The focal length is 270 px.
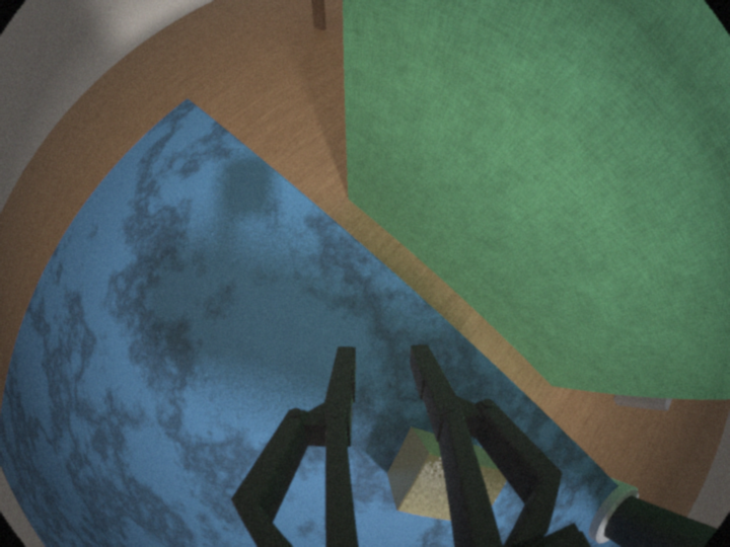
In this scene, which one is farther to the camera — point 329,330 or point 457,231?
point 457,231

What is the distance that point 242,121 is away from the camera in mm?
1193

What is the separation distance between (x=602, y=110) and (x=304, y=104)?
4.537 ft

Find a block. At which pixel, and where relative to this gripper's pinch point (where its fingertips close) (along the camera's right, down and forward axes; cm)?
[426, 476], offset (2.7, 7.6, -2.0)

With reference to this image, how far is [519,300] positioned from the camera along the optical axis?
694 millimetres

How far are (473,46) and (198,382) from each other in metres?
0.521

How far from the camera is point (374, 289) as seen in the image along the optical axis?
21.5 centimetres

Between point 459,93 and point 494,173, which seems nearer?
point 459,93

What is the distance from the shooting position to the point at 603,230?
1.074ft

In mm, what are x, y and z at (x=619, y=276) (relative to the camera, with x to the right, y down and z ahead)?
(477, 5, 347)

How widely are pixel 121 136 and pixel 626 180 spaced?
97.34 inches

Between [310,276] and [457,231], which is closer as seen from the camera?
[310,276]

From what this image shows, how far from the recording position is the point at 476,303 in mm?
935

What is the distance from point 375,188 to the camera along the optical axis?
2.781ft

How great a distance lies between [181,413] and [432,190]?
0.657m

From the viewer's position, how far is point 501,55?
0.830ft

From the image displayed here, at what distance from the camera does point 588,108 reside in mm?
218

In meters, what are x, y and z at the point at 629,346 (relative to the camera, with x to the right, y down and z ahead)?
(0.636, 0.177, 0.413)
